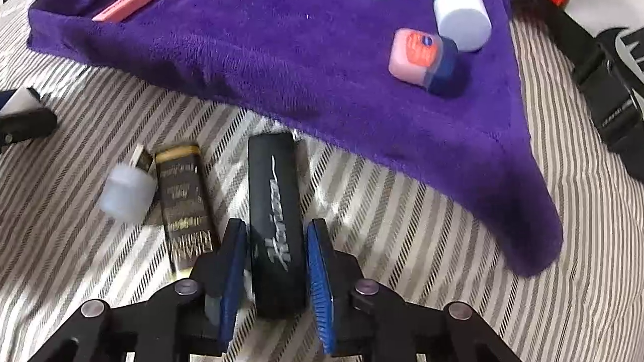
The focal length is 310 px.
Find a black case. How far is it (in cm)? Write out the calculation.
Position in the image: (276, 228)
Opposite edges: (250, 227), (301, 224)
Size in the image = √((301 − 250)² + (227 − 224)²) = 51 px
Real size ≈ 2.0 cm
Distance from the camera = focal length × real size ÷ size in the image = 310 × 2.0 ÷ 51 = 12.2 cm
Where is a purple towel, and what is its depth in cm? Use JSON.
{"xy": [271, 30], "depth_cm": 17.8}
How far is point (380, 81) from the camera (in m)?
0.156
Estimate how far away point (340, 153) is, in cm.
14.1
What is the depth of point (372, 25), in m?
0.178
